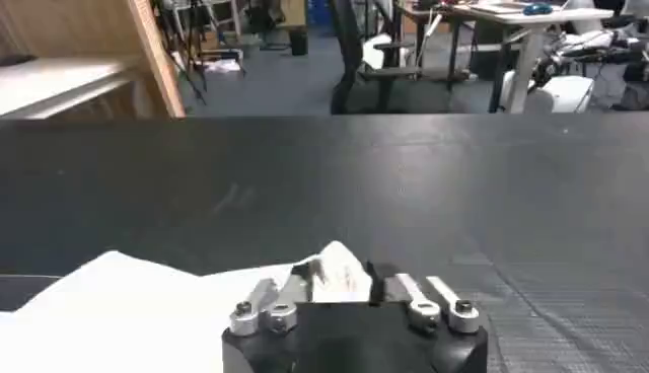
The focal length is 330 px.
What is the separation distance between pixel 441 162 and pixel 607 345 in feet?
0.64

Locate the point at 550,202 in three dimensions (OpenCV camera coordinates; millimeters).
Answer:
(182, 9, 267)

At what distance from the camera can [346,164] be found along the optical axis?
0.33 meters

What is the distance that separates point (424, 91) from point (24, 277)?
1517 millimetres

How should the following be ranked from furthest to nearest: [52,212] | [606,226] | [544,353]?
[52,212] → [606,226] → [544,353]

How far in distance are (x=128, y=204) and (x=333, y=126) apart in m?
0.24

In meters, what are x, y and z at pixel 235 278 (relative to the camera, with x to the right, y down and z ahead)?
(-0.059, 0.057, 0.215)

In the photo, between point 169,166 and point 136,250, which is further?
point 169,166

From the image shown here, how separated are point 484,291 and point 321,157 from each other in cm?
20.5

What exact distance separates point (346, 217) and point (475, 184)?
0.12 metres

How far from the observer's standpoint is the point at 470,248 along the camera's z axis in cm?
22.9

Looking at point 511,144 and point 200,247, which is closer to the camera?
point 200,247

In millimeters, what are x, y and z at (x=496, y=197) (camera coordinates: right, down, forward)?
(142, 5, 276)

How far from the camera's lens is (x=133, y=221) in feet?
0.91

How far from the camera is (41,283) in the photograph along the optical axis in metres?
0.23

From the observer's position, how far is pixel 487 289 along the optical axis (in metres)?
0.20

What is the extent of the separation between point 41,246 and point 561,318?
364 mm

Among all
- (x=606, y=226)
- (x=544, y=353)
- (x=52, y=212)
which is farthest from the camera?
(x=52, y=212)

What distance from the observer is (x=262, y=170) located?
1.099 ft

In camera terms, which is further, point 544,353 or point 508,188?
point 508,188

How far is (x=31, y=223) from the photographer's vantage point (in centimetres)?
28.2

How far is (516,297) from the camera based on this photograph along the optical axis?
0.20 m

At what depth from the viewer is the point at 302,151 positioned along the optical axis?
1.194 feet
